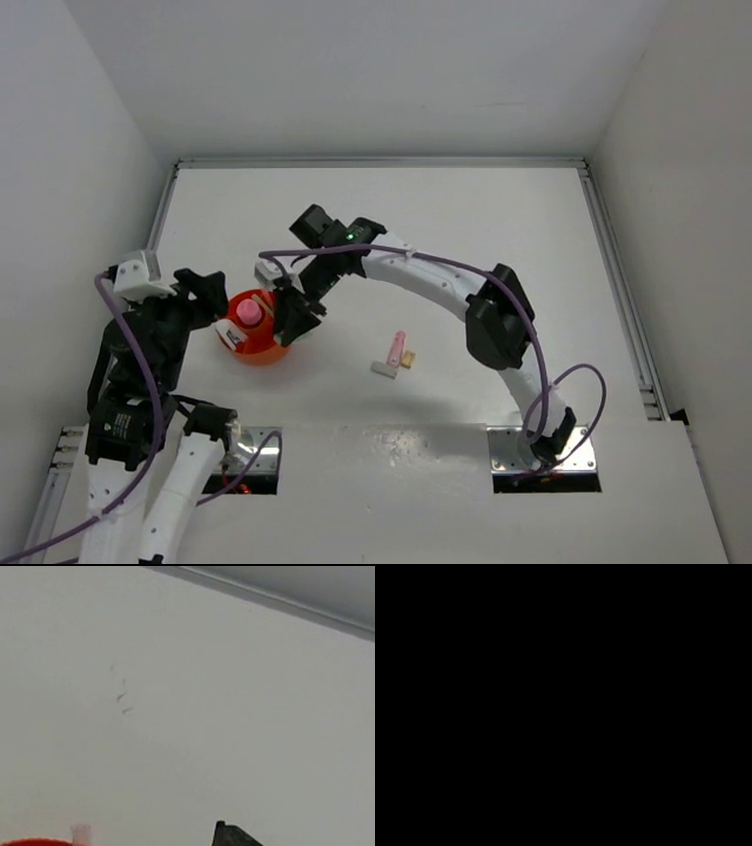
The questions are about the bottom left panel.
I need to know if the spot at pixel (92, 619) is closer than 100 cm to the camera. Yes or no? Yes
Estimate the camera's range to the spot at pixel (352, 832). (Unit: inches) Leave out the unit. 23.4
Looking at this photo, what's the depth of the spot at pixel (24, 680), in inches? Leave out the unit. 21.5
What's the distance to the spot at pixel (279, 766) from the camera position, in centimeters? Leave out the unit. 60.8
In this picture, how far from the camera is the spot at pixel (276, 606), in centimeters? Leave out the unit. 79.4
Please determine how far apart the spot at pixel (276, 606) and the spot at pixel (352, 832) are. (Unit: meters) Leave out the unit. 0.332
